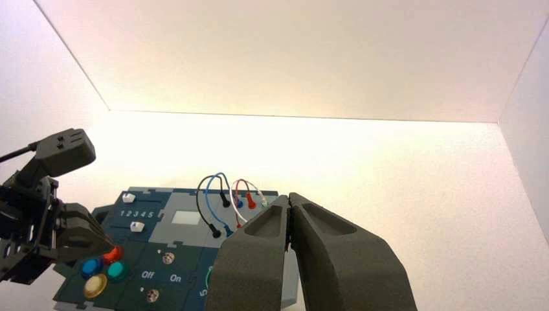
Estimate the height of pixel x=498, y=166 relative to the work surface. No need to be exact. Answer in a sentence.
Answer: It's 0 centimetres up.
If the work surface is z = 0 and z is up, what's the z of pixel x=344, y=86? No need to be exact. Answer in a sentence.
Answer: Its height is 9 centimetres.
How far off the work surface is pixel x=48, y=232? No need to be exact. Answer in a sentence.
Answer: It's 22 centimetres up.
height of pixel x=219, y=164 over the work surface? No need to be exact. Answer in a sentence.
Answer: Its height is 0 centimetres.
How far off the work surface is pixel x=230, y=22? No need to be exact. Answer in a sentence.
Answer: Its height is 25 centimetres.
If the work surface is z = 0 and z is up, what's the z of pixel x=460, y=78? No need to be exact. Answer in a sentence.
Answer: It's 11 centimetres up.
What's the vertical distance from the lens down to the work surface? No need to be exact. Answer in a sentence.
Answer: The camera is at 44 centimetres.
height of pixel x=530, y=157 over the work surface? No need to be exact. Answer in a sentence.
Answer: Its height is 4 centimetres.
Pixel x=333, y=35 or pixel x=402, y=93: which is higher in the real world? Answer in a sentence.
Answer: It's pixel x=333, y=35.
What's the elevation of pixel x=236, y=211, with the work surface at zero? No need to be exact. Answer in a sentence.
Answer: Its height is 8 centimetres.
